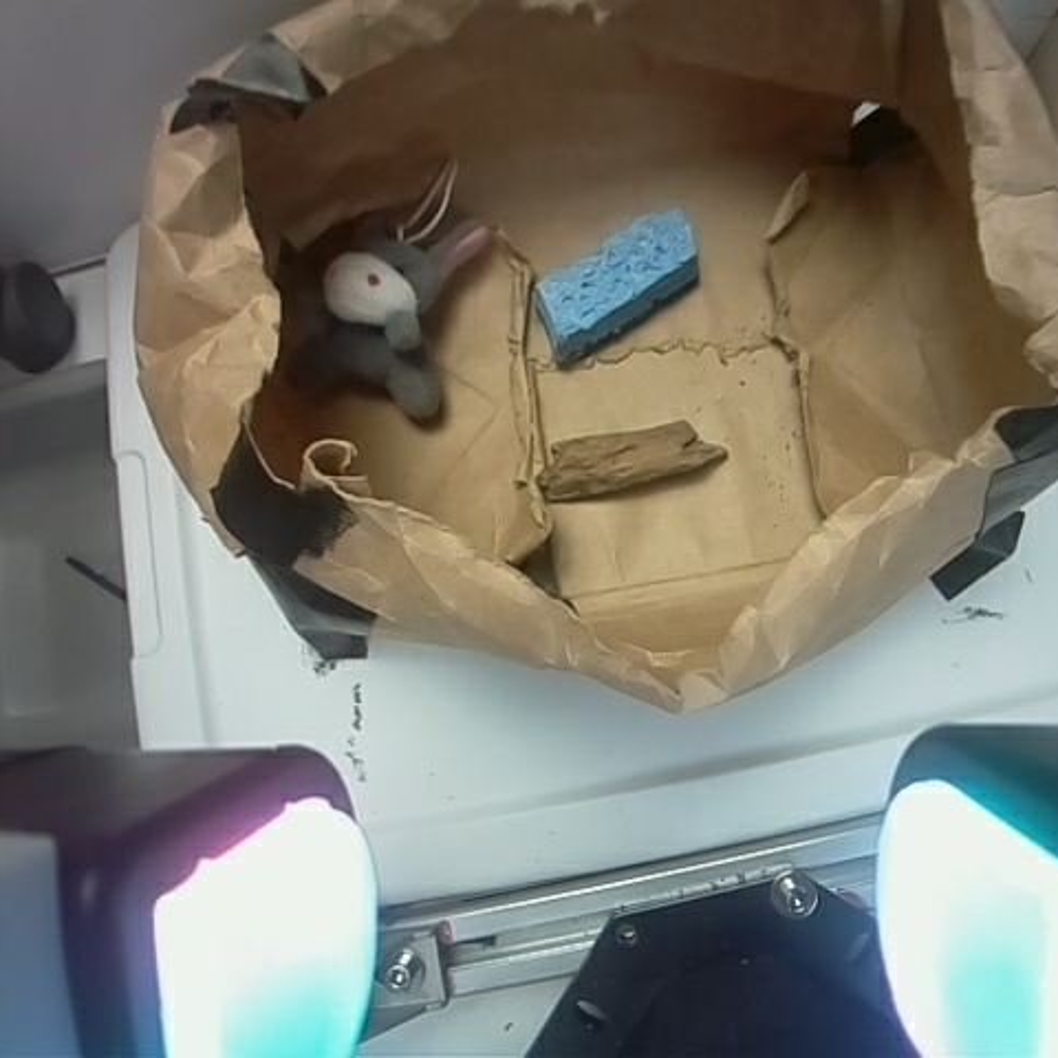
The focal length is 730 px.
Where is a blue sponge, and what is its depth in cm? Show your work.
Pixel: (640, 270)
Opposite edges: (546, 328), (692, 237)
Apparent span = sqrt((692 - 546)^2 + (328 - 237)^2) = 172 px
Physical span ≈ 6.6 cm
Distance from the camera = focal length * physical span / apparent span = 730 * 6.6 / 172 = 28.0 cm
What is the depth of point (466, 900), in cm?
27.0
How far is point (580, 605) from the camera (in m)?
0.275
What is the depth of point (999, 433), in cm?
16.0
